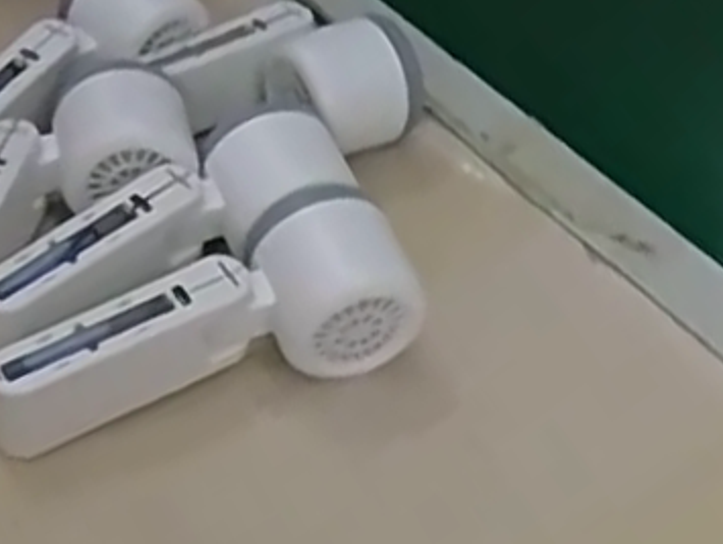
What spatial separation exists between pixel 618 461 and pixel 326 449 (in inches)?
4.18

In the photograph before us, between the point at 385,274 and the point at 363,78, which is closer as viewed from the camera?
the point at 385,274

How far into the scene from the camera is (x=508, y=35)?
2.208 metres

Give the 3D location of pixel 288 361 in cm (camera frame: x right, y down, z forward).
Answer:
(-2.8, 3.4, 48.9)

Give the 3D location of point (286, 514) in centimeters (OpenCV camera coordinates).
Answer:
(-2.7, 8.4, 45.1)

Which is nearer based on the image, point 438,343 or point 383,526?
point 383,526

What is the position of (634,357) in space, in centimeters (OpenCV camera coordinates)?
(10.5, 3.2, 52.0)

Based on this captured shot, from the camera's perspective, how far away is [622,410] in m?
0.502

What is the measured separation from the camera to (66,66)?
1.776 ft

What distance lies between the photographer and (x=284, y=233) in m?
0.483

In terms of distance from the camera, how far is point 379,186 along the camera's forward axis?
22.27 inches

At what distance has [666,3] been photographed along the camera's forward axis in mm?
2104

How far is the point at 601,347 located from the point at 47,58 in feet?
0.855

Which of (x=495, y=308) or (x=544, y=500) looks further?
(x=495, y=308)

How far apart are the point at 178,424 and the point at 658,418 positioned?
0.590 feet

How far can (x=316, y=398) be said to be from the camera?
0.489m

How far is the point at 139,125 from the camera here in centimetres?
50.2

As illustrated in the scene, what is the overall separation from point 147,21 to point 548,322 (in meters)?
0.213

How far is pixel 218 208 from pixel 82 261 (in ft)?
0.223

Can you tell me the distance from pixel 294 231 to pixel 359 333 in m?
0.045

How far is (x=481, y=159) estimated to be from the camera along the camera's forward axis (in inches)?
23.38
